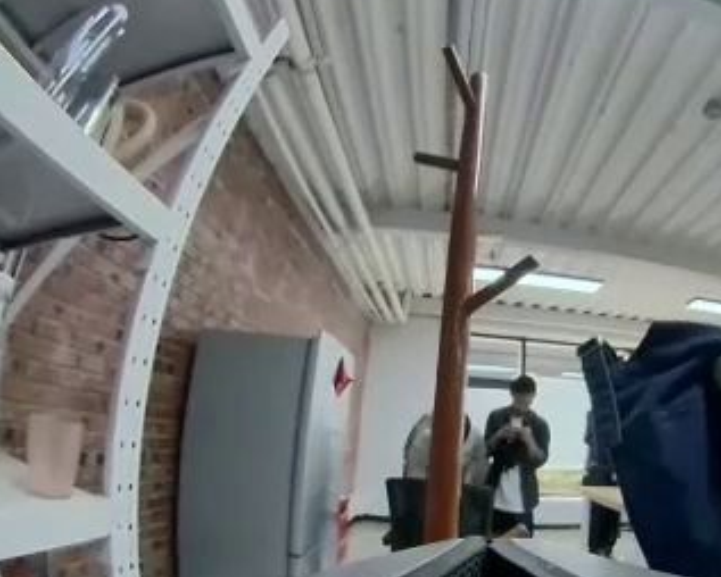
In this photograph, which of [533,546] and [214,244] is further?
[214,244]

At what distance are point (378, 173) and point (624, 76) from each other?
1639 millimetres

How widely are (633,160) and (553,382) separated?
2.817 meters

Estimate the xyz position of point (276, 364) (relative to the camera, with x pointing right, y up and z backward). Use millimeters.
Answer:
(-323, -276, -1320)

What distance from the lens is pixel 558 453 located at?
320.1 centimetres

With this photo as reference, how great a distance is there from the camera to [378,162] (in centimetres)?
240.6

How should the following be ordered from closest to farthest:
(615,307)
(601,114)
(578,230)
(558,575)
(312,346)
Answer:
(558,575), (312,346), (601,114), (578,230), (615,307)

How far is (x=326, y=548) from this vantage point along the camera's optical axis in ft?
4.206

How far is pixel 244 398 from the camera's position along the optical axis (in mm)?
1292

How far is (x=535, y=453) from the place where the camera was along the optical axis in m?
1.575

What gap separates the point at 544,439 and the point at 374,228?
6.506 ft

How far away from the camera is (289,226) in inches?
92.01

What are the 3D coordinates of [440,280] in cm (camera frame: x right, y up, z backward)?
(87.4, 10.6, -384.1)

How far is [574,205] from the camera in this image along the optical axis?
2.223 meters

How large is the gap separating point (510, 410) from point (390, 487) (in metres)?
0.899

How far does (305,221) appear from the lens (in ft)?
8.365

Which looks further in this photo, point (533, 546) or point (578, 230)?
point (578, 230)

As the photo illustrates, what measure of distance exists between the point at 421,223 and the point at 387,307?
4.472 ft

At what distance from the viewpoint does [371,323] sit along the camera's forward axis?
4331 millimetres

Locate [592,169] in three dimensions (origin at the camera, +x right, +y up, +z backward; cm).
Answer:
(140.1, 84.9, -188.1)

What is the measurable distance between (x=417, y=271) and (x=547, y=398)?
216.6 centimetres

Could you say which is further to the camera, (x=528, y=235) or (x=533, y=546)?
(x=528, y=235)

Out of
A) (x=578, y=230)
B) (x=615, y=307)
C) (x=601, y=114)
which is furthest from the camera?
(x=615, y=307)
